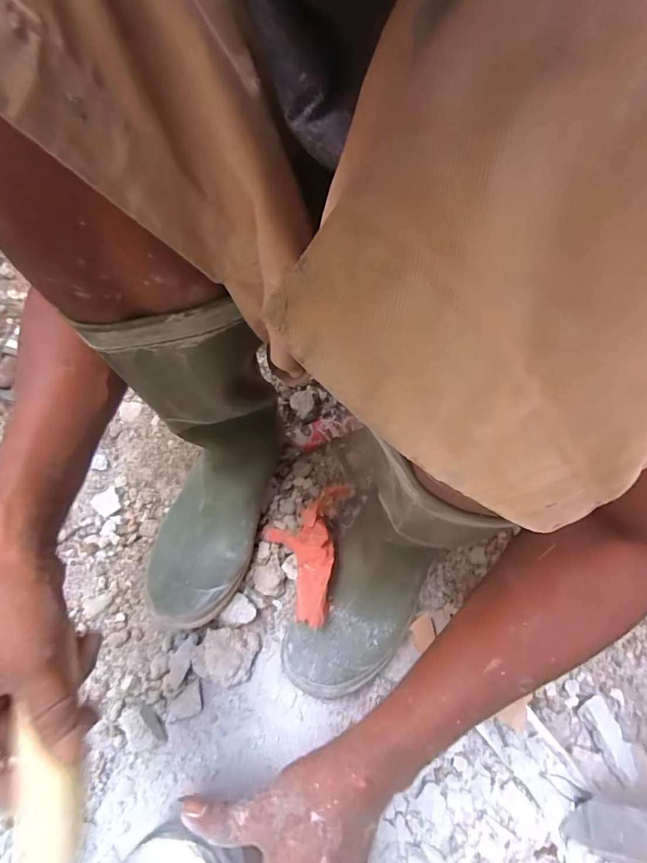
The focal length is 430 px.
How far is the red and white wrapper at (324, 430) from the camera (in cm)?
57.3
